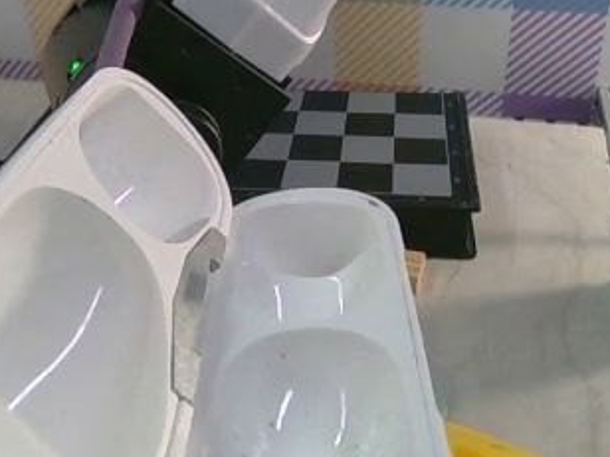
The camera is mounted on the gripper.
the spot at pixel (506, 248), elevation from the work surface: 0.0 cm
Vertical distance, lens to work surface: 34.1 cm
